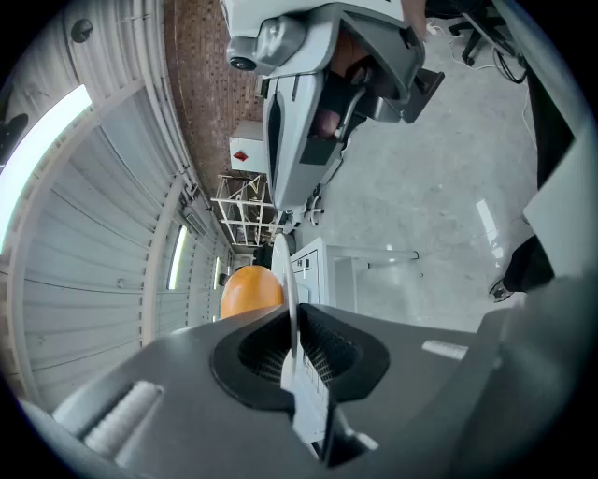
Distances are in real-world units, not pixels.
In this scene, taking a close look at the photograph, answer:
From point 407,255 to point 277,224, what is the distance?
9.136ft

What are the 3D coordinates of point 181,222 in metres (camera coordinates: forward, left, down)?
(2.542, 2.459, -0.312)

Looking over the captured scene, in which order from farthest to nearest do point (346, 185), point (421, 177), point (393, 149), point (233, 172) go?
1. point (233, 172)
2. point (346, 185)
3. point (393, 149)
4. point (421, 177)

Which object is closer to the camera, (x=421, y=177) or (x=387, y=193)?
(x=421, y=177)

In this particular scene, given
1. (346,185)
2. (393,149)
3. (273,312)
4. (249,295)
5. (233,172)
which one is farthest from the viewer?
(233,172)

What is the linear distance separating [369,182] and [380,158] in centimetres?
28.8

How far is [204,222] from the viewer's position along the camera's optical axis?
3.305 metres

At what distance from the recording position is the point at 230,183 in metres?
2.615

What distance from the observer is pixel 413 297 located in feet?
2.820

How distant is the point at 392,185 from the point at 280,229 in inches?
111.04

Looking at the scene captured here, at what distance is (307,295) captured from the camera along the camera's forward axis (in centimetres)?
65.7

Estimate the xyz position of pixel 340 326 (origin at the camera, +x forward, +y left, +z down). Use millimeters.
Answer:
(69, -25, 50)

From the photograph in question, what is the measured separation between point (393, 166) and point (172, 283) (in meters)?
3.413

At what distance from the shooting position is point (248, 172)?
93.04 inches

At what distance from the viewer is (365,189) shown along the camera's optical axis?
57.34 inches

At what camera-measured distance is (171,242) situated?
2290mm

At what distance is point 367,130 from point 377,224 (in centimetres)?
118.0

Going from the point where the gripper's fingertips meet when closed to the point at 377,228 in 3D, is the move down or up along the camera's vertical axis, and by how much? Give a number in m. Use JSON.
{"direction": "up", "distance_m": 0.132}

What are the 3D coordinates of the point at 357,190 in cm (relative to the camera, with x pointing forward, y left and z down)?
(158.7, -74.5, -56.3)

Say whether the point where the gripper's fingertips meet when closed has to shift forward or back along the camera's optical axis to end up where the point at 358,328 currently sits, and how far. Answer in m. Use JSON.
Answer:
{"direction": "back", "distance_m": 0.046}

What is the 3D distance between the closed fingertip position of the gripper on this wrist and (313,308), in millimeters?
16

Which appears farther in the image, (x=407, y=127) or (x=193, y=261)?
(x=193, y=261)

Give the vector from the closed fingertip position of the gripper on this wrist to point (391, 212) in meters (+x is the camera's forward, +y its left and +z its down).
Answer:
(1.035, -0.866, -0.273)

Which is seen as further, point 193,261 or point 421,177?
point 193,261

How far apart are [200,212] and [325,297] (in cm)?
356.0

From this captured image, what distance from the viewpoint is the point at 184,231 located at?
2191mm

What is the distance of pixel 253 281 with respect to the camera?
0.391ft
